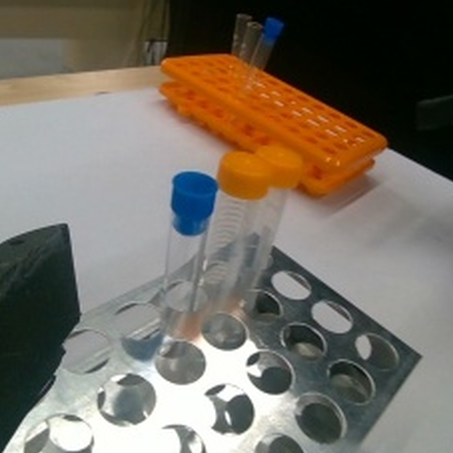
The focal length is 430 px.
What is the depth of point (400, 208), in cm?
45.5
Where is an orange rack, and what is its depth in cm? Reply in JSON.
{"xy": [254, 110], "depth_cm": 43.6}
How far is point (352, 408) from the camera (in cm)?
16.0
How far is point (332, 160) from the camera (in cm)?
39.4
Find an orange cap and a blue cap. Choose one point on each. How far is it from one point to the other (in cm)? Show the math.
Orange cap: pixel (244, 174), depth ≈ 16.1 cm
Blue cap: pixel (194, 186), depth ≈ 15.1 cm
Offset in the image plane ≈ 1.8 cm
Depth offset = 16.1 - 15.1 = 1.0 cm
Straight-line distance = √(offset in the image plane² + depth offset²) = √(1.8² + 1.0²) = 2.1 cm
